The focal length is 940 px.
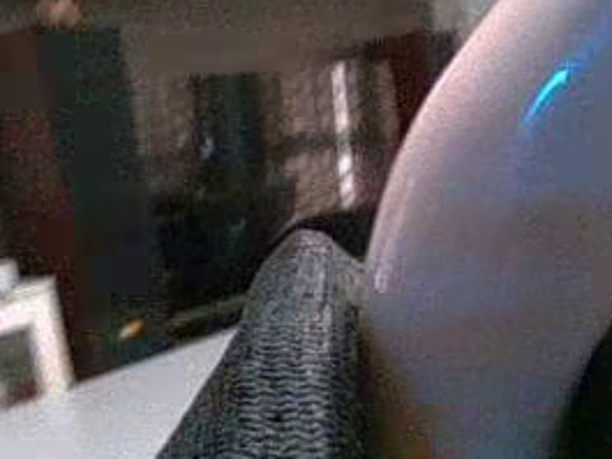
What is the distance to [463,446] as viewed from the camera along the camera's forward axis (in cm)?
7.5

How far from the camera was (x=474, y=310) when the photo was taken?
0.232 feet

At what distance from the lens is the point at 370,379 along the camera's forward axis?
0.255ft

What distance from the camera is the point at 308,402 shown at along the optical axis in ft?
0.220

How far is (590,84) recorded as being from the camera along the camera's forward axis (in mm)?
65

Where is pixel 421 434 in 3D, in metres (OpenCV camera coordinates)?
(0.009, 0.017, 0.076)

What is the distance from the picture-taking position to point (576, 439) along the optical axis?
0.075 metres

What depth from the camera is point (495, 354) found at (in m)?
0.071

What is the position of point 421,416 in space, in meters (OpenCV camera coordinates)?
(0.009, 0.015, 0.075)

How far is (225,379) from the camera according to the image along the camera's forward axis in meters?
0.071

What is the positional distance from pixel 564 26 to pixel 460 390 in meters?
0.029

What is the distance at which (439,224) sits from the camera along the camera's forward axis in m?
0.071

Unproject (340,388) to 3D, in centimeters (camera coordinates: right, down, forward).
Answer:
(0.3, 1.2, 7.0)
